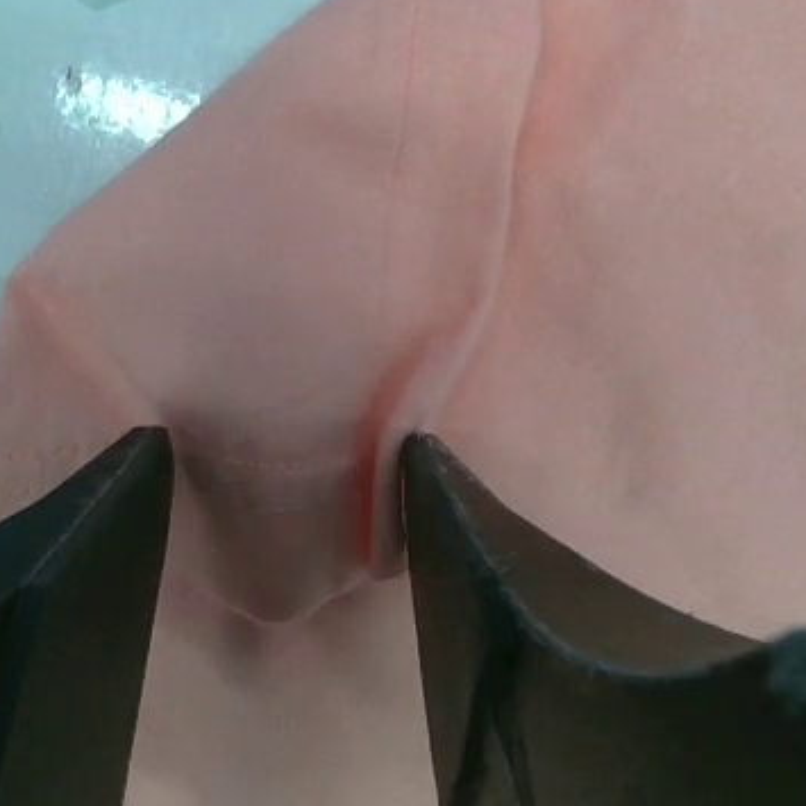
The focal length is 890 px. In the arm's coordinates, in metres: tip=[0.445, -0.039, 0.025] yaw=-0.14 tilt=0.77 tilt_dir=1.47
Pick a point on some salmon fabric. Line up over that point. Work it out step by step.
Salmon fabric: at (641, 194)
Spot straight below the gripper: (289, 439)
Error right in the image ~ 0.060 m
Error up in the image ~ 0.044 m
Image right, in the arm's axes = (cos(yaw), sin(yaw)) = (cos(-0.14), sin(-0.14)) = (0.990, -0.140)
Image up, in the arm's axes = (-sin(yaw), cos(yaw)) = (0.140, 0.990)
Move = error right * image right + error up * image up = 0.060 * (0.990, -0.140) + 0.044 * (0.140, 0.990) = (0.066, 0.035) m
Goal = tip + move = (0.445, -0.039) + (0.066, 0.035) = (0.511, -0.004) m
Length of the move = sqrt(0.066**2 + 0.035**2) = 0.075 m
Already lined up (within 0.02 m)? 0.075 >= 0.02, so no
